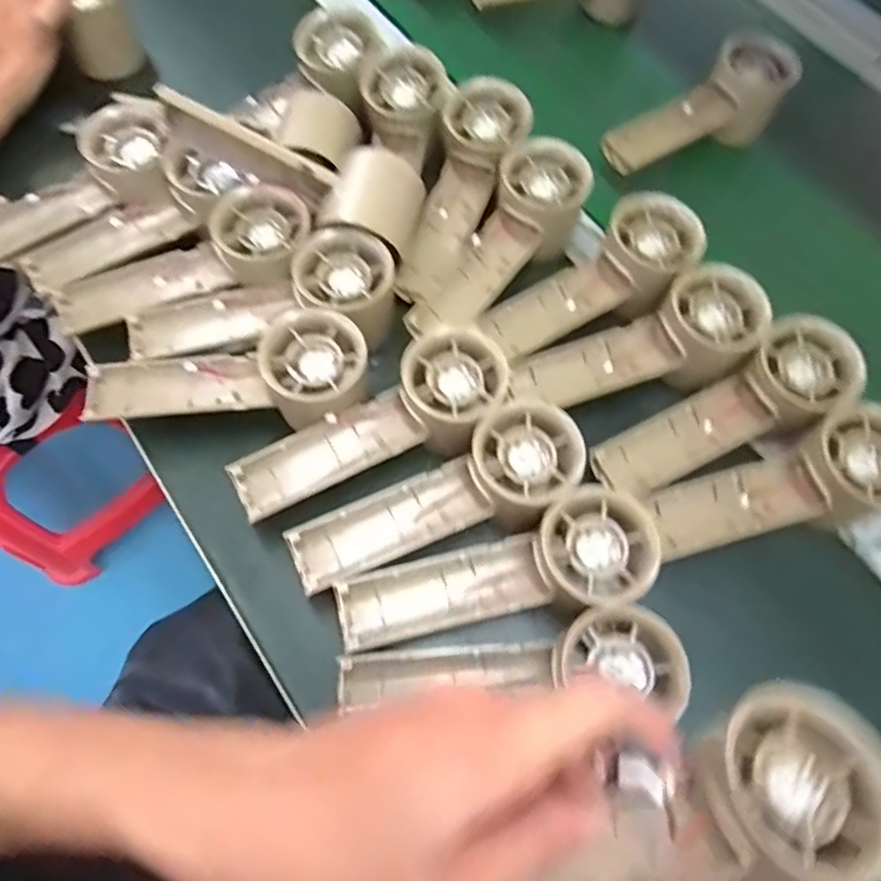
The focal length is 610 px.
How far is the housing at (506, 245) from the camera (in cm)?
38.5
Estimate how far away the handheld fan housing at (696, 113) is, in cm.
45.3
